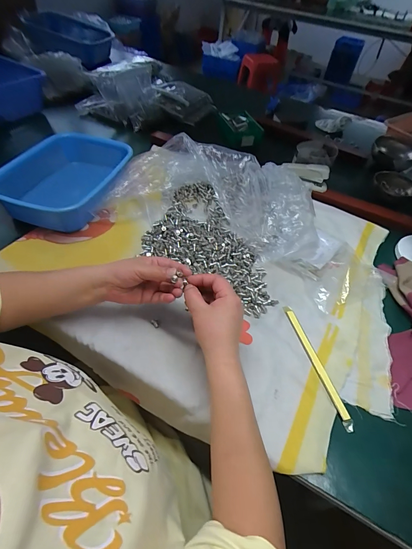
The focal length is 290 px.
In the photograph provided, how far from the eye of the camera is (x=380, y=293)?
0.536 meters

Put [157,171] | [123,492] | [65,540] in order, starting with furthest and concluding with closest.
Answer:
1. [157,171]
2. [123,492]
3. [65,540]

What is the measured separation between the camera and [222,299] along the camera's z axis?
1.215 feet

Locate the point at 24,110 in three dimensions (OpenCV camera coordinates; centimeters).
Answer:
(-55.7, -50.3, 88.7)

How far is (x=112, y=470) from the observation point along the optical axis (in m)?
0.256

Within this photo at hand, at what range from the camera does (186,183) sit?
66.6 cm

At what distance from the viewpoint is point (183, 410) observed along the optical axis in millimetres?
390

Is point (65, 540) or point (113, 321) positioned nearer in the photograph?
point (65, 540)

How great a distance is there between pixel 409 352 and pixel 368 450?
177 millimetres

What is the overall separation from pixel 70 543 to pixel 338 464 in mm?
308

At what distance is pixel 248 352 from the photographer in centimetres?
44.3

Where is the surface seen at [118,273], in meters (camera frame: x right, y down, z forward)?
(-0.121, -0.001, 0.398)

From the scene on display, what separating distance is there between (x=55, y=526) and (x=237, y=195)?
0.642 meters

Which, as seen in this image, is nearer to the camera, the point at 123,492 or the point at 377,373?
the point at 123,492

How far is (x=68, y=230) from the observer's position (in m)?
0.595

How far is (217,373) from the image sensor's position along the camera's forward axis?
1.088 ft

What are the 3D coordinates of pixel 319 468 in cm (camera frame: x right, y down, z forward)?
(13.6, 23.3, 34.7)

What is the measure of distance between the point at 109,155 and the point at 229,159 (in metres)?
0.308

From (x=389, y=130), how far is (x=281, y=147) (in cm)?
32.9

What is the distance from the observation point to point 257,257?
0.564 meters

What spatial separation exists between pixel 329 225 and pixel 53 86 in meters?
1.117

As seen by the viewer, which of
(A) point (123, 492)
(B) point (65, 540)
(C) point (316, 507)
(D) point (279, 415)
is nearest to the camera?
(B) point (65, 540)

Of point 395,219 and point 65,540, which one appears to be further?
point 395,219
